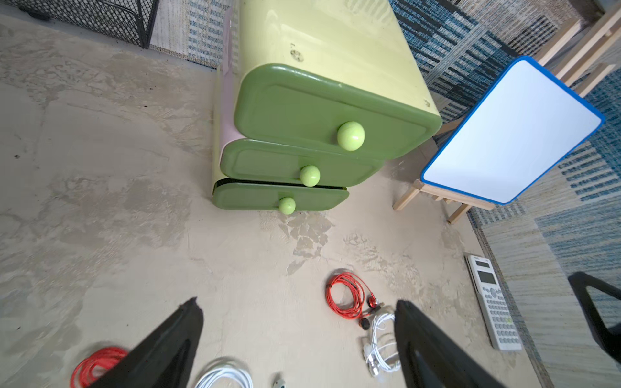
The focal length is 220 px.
[INFO] width across the round green knob at x=350, y=136: 22 mm
[INFO] further back: the round pale-green knob at x=288, y=204 or the round green knob at x=350, y=136: The round pale-green knob
